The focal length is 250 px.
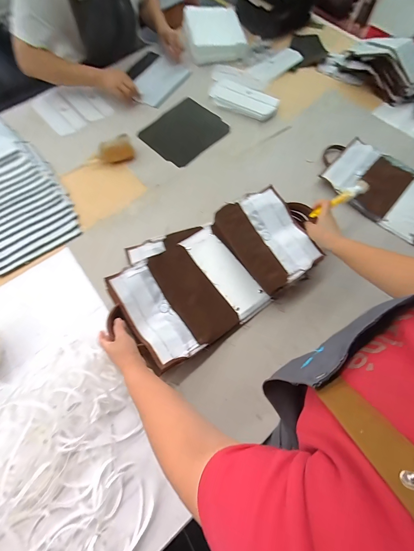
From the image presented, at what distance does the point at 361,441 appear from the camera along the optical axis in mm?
156

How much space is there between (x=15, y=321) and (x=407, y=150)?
1.210 m

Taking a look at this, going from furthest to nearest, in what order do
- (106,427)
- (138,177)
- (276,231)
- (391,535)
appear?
(138,177) → (276,231) → (106,427) → (391,535)

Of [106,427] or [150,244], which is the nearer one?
[106,427]

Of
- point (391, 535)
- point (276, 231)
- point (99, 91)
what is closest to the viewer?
point (391, 535)

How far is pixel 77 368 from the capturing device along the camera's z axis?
48.9 centimetres

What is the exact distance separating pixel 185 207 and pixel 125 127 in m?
0.420

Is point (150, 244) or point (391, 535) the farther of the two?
point (150, 244)

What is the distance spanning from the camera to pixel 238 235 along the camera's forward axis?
591 millimetres

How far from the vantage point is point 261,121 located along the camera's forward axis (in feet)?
2.747

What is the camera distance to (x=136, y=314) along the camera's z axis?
52.0 centimetres

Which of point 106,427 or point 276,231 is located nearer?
point 106,427

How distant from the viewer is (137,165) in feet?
2.506

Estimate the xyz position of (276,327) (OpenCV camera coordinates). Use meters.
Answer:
(0.163, 0.123, 0.578)

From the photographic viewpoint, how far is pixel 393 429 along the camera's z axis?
156 mm

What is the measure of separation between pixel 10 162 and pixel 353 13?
4.200ft

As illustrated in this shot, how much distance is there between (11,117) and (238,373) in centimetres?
107.8

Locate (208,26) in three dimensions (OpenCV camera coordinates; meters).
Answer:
(0.007, -0.992, 0.975)

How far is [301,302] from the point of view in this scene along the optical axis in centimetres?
62.2

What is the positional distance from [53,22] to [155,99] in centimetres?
36.8

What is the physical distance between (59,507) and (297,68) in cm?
143.8

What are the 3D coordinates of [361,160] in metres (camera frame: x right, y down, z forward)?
(0.466, -0.346, 0.740)

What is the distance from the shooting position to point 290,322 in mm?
589
